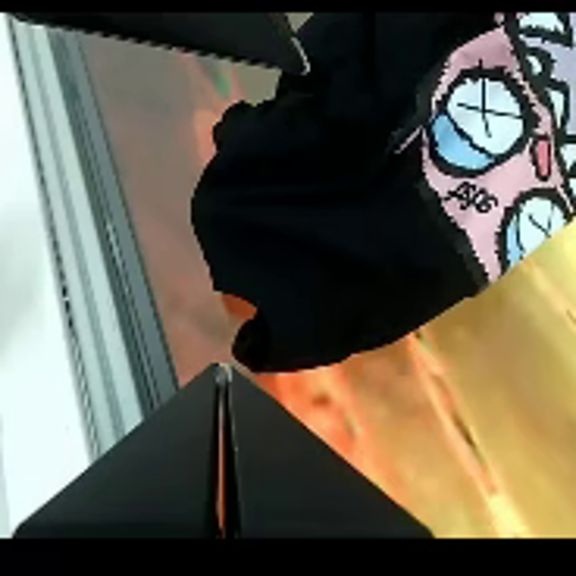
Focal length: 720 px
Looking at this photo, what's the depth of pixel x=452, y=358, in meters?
0.465 meters
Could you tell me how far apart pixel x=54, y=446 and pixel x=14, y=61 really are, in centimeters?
49.8 centimeters
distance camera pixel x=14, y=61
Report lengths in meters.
0.800 meters
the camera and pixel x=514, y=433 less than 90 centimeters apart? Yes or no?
yes
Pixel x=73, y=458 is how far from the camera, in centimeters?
49.3 centimeters
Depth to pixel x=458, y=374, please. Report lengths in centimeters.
45.8 centimeters
